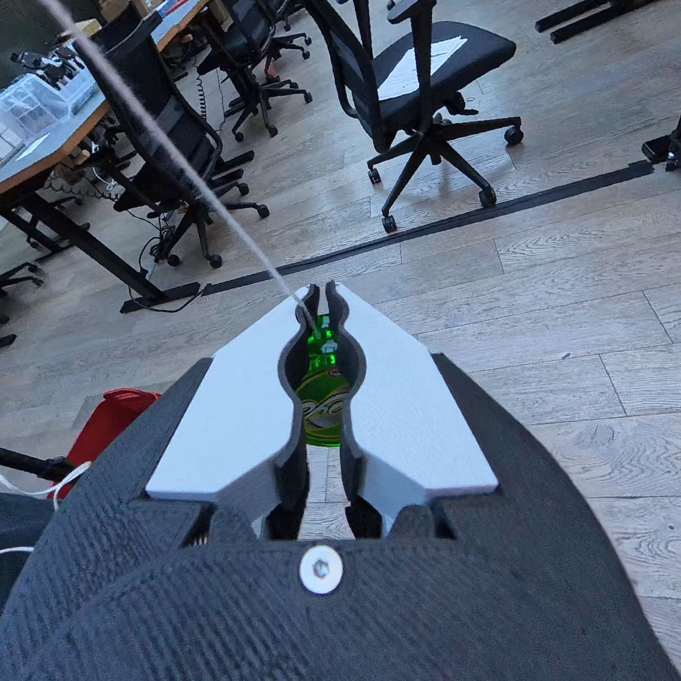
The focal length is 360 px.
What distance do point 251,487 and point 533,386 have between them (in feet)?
3.418

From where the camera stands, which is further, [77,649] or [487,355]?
[487,355]

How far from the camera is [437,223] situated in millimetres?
1416

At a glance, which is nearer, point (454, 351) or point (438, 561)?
point (438, 561)

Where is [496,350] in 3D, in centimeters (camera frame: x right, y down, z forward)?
(44.9, 2.6, 105.7)

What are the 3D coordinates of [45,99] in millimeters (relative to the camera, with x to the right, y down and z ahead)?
(-1187, -970, 1353)

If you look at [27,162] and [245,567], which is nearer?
[245,567]

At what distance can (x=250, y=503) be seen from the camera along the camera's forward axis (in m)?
0.070

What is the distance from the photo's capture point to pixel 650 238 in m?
1.043

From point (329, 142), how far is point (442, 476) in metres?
2.414

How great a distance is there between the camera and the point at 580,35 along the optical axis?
1.678m

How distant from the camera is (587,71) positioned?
1521mm

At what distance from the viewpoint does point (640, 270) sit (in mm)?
1008

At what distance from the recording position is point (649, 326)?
3.057 feet

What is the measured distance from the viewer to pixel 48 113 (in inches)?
55.22

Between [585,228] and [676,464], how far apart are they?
0.709 metres

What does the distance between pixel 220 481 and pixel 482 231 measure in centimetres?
141.4

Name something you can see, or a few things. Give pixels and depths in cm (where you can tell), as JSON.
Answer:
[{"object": "green yoyo", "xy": [322, 402], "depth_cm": 17.7}, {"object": "white string", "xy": [159, 135]}, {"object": "red bag", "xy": [107, 424], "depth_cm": 128.6}, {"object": "black office chair", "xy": [433, 76]}, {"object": "floor cable strip", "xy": [455, 220]}]
